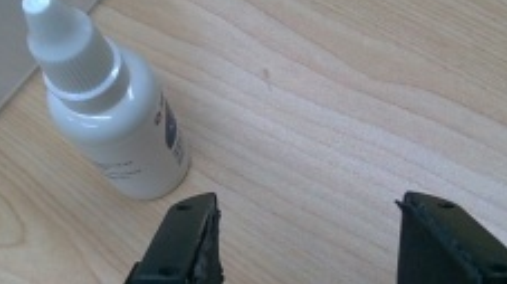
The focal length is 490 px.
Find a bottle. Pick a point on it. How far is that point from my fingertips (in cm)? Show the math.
Where the fingertips would meet: at (307, 225), depth ≈ 11.2 cm
Bottle: at (108, 115), depth ≈ 12.7 cm
Ahead = object depth − fingertip depth = 12.7 − 11.2 = 1.5 cm
Right of the fingertips ≈ -5.1 cm
Down from the fingertips ≈ -2.8 cm
Distance = √(ahead² + right² + down²) = √(1.5² + (-5.1)² + (-2.8)²) = 6.0 cm
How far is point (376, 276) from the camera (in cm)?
16.2
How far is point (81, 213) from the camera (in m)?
0.174
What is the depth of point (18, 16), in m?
0.203
